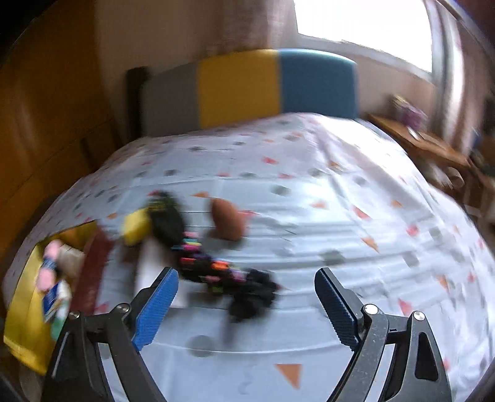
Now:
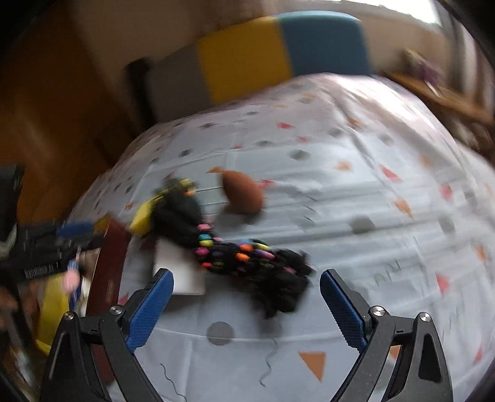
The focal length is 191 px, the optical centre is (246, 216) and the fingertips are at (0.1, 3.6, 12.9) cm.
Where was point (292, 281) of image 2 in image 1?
[270, 300]
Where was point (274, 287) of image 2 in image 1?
[254, 304]
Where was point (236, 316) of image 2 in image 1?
[216, 331]
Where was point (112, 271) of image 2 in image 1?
[93, 277]
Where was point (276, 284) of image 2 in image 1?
[256, 301]
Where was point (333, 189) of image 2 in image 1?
[308, 224]
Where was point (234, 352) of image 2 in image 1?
[214, 363]
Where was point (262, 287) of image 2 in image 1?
[242, 304]
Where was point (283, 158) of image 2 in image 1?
[265, 191]
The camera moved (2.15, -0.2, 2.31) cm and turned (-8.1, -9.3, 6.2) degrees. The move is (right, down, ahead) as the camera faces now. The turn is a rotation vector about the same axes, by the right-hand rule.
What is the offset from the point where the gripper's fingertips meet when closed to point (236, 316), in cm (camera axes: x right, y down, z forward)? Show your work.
Same point in image 1: (216, 331)
Lens distortion: noticeable, but triangulation still works here
With the camera's turn undone = (216, 331) rotated by (8.1, 9.3, -6.2) degrees = (258, 297)
Disparity in x = 258 − 236 = 22 px
Pixels from centre = 258 − 246 = 12 px
Depth = (focal length × move right − pixels from centre × move ahead) / disparity = (191 × 2.15 − 12 × 2.31) / 22 = (410.65 − 27.72) / 22 = 382.93 / 22 = 17.4 cm
Right of the camera ≈ -1.0 cm
Down from the camera ≈ 10.3 cm
Offset = (right, down, depth) − fingertips = (-1.0, 10.3, 17.4) − (0.1, 3.6, 12.9) = (-1.1, 6.7, 4.5) cm
Would the fingertips close on that exact spot? no
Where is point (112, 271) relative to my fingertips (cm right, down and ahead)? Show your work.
Same point in image 1: (93, 277)
Lens distortion: too large to triangulate
Depth ≈ 22.6 cm
Right of the camera ≈ -20.1 cm
Down from the camera ≈ 8.3 cm
Offset = (right, down, depth) − fingertips = (-20.1, 8.3, 22.6) − (0.1, 3.6, 12.9) = (-20.2, 4.7, 9.7) cm
Would the fingertips close on that exact spot? no
